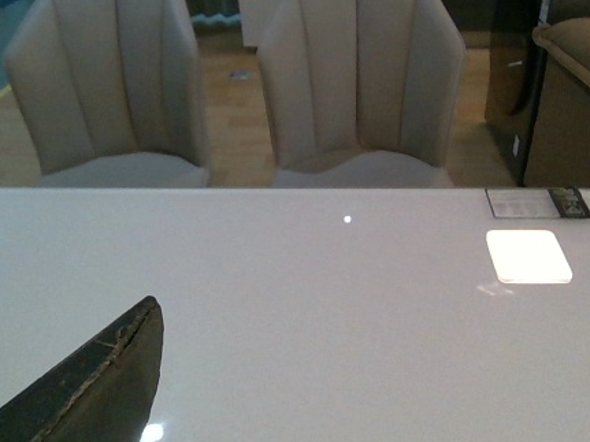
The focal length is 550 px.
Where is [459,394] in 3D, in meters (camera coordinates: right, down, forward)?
(0.155, 0.163, 0.507)

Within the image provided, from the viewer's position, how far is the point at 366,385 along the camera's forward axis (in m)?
0.53

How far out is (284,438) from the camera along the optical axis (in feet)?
1.57

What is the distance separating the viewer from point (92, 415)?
8.0 cm

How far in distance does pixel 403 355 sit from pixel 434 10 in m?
0.77

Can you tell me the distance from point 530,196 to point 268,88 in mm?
596

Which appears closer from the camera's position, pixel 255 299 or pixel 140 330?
pixel 140 330

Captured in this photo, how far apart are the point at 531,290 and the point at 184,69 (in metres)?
0.85

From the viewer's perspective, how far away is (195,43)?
115.9 centimetres

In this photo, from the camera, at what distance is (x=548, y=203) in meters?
0.76

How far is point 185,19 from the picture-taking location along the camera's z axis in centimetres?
113.9

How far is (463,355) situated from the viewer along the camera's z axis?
0.55m

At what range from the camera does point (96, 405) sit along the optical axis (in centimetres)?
8.0

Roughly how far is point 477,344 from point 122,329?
52.8 centimetres

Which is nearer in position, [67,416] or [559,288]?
[67,416]

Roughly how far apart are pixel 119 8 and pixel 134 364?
1227mm

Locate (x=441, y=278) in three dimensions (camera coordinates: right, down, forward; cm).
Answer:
(17.7, 6.9, 64.8)

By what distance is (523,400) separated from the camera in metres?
0.50

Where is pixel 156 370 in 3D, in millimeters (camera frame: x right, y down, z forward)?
(-24, 27, 100)

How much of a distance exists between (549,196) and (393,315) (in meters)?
0.35
